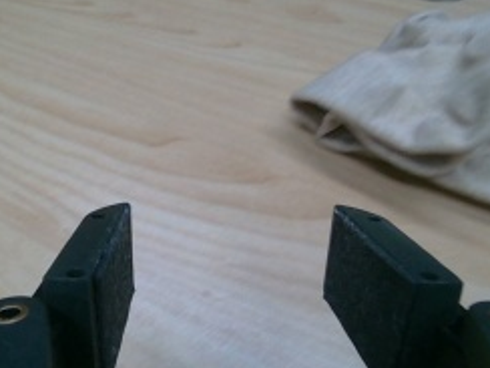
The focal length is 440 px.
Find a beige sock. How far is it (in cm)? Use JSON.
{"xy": [414, 105], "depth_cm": 18.4}
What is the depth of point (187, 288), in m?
0.161
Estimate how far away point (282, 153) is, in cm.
20.8
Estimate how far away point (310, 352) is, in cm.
14.5
